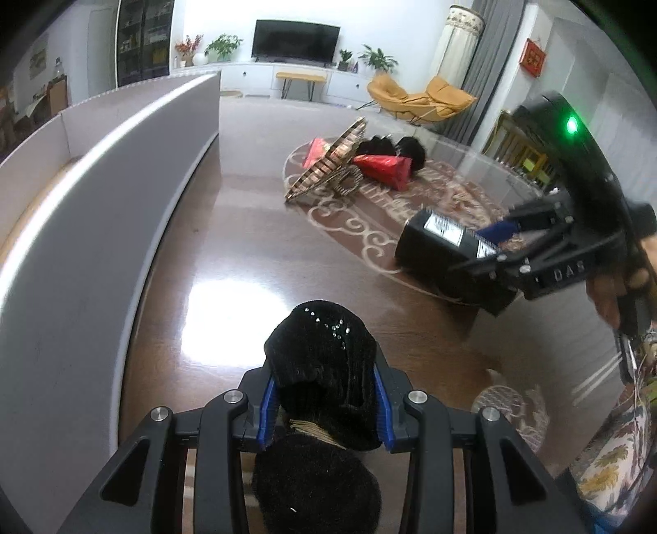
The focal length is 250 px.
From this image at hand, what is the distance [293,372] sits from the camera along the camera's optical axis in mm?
92

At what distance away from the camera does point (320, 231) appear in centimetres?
20.8

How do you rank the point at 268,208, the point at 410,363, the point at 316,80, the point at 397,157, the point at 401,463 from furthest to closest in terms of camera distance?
1. the point at 316,80
2. the point at 397,157
3. the point at 268,208
4. the point at 410,363
5. the point at 401,463

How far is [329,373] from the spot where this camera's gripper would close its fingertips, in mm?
38

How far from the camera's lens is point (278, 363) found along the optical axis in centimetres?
9.4

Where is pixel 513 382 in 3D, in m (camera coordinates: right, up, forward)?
(0.154, -0.078, 0.154)

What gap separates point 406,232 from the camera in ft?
0.571

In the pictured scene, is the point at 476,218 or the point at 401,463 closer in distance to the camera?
the point at 401,463

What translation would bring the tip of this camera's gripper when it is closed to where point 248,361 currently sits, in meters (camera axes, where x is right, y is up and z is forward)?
(-0.042, -0.008, 0.006)

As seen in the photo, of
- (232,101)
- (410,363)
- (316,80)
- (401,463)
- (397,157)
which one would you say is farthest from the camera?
(316,80)

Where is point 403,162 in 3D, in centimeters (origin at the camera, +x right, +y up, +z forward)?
(9.3, 14.4, 26.3)

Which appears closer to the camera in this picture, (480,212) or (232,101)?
(480,212)

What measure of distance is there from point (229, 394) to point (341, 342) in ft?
0.157

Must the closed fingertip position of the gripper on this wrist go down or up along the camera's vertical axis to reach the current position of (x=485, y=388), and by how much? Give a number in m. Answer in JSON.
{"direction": "down", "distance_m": 0.040}

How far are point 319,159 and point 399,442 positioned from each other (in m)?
0.232

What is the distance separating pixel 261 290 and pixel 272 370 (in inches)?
3.18

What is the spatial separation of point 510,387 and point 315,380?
6.69 inches

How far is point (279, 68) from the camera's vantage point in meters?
1.674

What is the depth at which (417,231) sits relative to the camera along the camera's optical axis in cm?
16.8

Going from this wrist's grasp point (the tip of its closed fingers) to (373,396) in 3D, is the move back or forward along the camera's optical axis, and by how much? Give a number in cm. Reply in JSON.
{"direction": "back", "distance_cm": 4.2}

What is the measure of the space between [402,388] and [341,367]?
0.082 feet

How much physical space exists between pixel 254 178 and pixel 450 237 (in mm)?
195

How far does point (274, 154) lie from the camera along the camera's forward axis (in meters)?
0.280

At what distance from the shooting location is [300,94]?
1873 millimetres

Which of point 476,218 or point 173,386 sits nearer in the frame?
point 173,386

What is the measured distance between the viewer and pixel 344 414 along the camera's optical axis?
0.086 m

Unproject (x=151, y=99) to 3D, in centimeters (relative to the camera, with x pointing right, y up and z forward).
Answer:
(-23.2, 25.2, 21.3)
